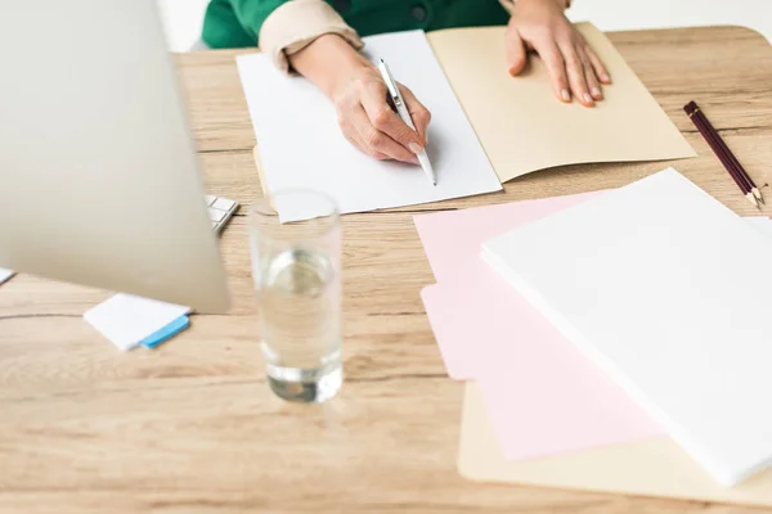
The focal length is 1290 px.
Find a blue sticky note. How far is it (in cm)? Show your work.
Location: (166, 332)
Endpoints: (142, 345), (189, 320)
Apparent span = √((189 − 142)² + (345 − 320)²) = 53 px
True span ≈ 4.2 cm
Depth = focal length × true span / apparent span = 1290 × 4.2 / 53 = 102.2 cm
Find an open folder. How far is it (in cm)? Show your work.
Location: (454, 124)
Endpoints: (257, 131), (663, 112)
Apparent span = √((663 − 257)² + (131 − 112)²) = 406 px
True span ≈ 39.5 cm
Depth = focal length × true span / apparent span = 1290 × 39.5 / 406 = 125.5 cm
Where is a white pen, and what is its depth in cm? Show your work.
Location: (405, 117)
Endpoints: (381, 59), (435, 184)
Apparent span = √((435 − 381)² + (184 − 59)²) = 136 px
True span ≈ 12.8 cm
Depth = focal length × true span / apparent span = 1290 × 12.8 / 136 = 121.4 cm
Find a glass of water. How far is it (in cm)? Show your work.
Location: (299, 293)
Endpoints: (291, 190), (306, 401)
Apparent span = √((306 − 291)² + (401 − 190)²) = 212 px
True span ≈ 15.9 cm
Depth = focal length × true span / apparent span = 1290 × 15.9 / 212 = 96.8 cm
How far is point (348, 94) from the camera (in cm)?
123.6
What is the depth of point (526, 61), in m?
1.364
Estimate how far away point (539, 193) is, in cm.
118.3
